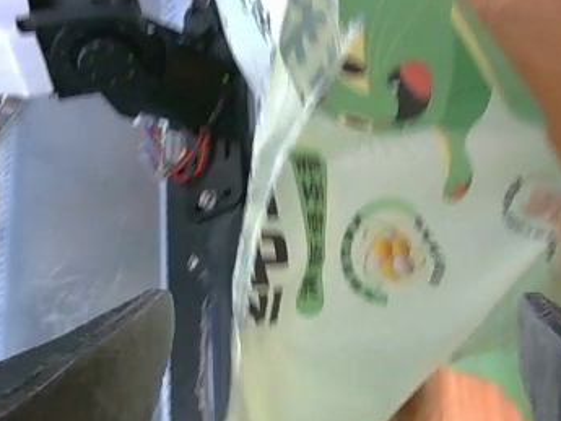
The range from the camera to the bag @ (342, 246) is 0.192 metres.
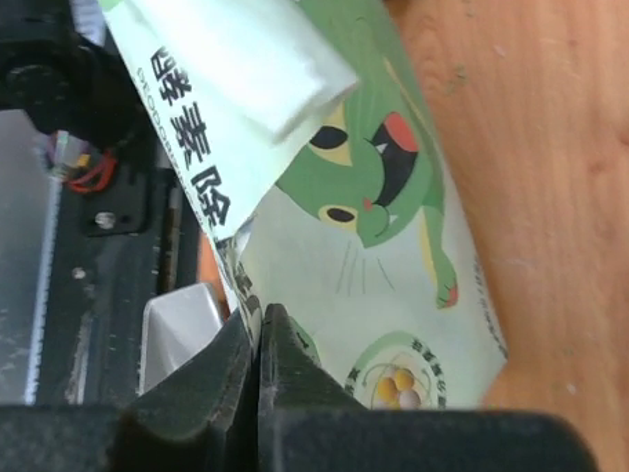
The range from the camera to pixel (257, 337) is 0.117 metres.
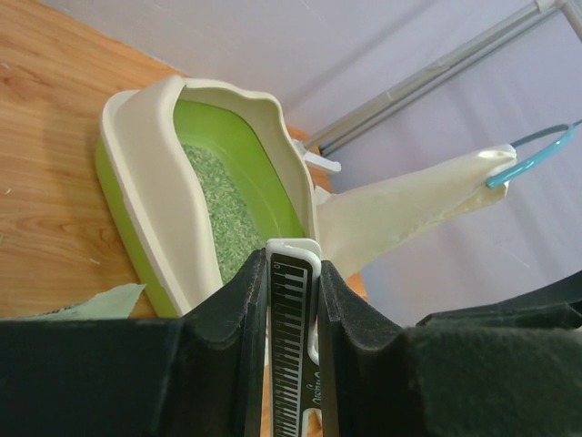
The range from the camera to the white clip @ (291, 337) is 0.140 metres.
